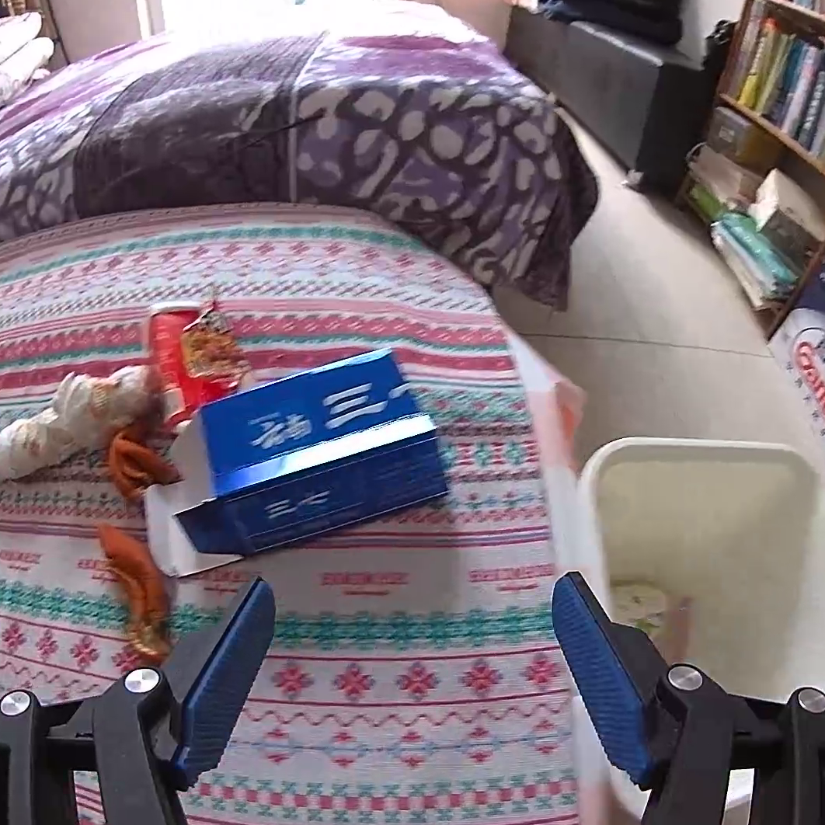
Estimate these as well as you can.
Which direction, left or right, would you tug the twisted white wrapper to get it farther from the middle of the image?
[a] left
[b] right
a
To slide the twisted white wrapper to the nearest side edge of the photo, which way should it move, left or right?
[a] left
[b] right
a
